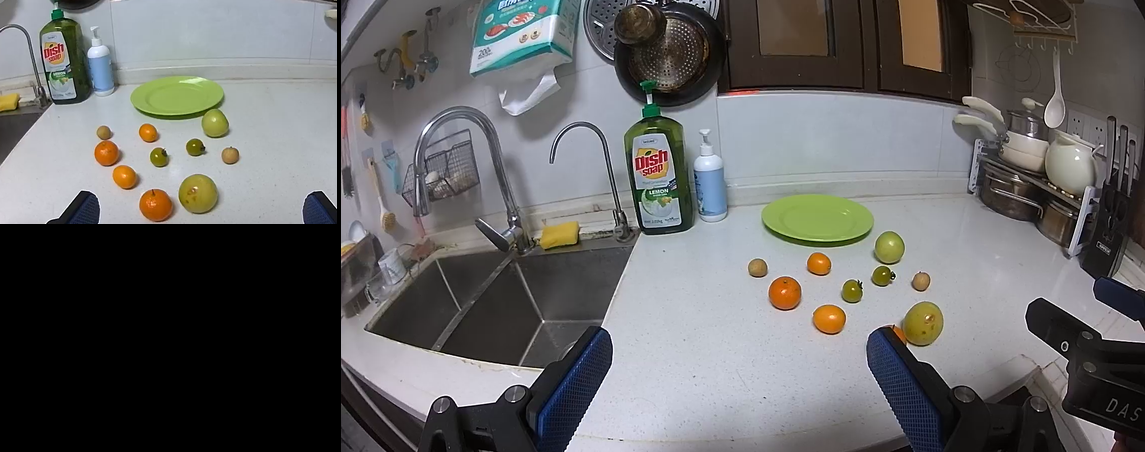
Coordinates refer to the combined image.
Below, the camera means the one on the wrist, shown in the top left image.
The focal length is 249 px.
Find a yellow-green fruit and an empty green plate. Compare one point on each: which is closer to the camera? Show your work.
Yellow-green fruit: at (198, 193), depth: about 28.4 cm
Empty green plate: at (177, 97), depth: about 60.3 cm
Comparison: 28.4 < 60.3
Closer: yellow-green fruit
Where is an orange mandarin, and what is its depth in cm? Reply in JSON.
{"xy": [155, 205], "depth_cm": 27.7}
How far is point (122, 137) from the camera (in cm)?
45.9
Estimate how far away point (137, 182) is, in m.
0.354
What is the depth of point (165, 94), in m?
0.619
